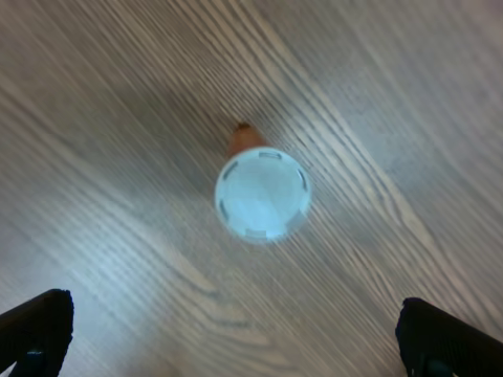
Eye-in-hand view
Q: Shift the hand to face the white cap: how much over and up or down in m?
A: 0.011 m right / 0.020 m up
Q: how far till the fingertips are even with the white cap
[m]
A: 0.037 m
